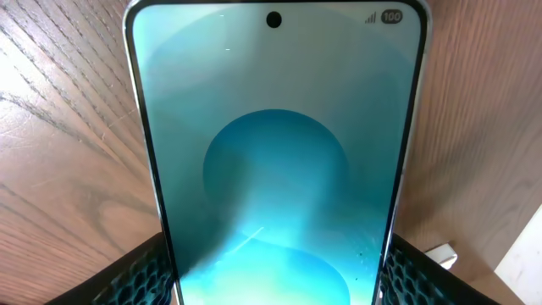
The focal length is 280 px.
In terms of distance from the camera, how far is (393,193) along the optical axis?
0.078 m

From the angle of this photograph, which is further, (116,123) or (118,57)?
(116,123)

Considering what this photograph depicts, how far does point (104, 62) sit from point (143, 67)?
0.111m

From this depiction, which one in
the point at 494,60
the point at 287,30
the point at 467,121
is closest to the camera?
the point at 287,30

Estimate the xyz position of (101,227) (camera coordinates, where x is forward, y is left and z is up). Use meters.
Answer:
(0.238, 0.150, -0.065)

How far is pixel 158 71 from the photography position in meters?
0.067

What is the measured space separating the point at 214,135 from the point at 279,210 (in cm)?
2.9

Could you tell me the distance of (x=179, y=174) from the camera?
0.078 metres

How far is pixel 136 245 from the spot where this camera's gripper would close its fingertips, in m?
0.225

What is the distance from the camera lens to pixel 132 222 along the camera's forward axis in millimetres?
246

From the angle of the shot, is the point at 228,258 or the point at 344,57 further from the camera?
the point at 228,258

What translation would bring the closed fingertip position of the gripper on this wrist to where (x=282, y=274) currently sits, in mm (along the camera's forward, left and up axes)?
(-5, -4, -7)

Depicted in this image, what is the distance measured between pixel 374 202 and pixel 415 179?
0.971 feet

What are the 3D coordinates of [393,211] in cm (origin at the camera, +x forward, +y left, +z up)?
(8.1, -3.5, -1.7)

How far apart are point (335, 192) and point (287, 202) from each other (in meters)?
0.014

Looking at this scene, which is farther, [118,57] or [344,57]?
[118,57]

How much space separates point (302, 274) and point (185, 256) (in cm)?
3.9

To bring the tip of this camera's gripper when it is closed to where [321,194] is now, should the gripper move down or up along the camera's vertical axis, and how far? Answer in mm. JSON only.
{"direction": "up", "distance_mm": 22}

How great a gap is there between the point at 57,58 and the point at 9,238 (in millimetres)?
167

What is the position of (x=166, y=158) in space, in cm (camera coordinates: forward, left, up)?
(7.6, 3.0, -0.1)

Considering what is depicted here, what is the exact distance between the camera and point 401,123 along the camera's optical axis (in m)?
0.070

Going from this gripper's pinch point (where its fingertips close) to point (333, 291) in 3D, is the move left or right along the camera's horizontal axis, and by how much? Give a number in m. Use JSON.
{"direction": "right", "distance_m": 0.021}

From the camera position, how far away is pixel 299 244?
0.280 feet

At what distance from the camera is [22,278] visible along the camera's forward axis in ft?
0.828

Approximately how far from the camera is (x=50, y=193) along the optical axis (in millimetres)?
200

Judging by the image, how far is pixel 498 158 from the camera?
0.365 m

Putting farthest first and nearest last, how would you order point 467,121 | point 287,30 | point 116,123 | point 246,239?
point 467,121 > point 116,123 > point 246,239 > point 287,30
